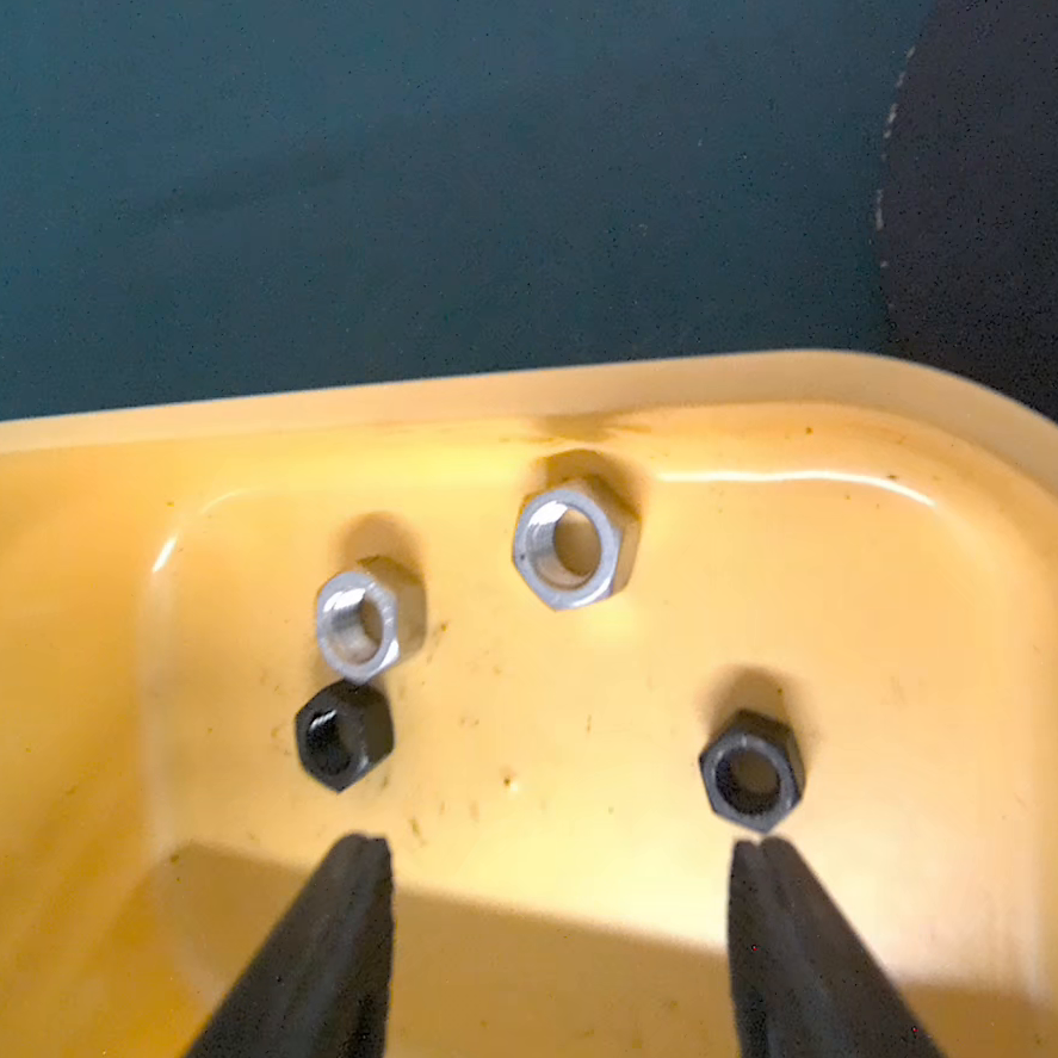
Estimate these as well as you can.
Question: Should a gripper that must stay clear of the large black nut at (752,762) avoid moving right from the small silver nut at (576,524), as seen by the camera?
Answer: yes

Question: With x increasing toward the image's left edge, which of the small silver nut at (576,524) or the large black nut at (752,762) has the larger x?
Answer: the small silver nut

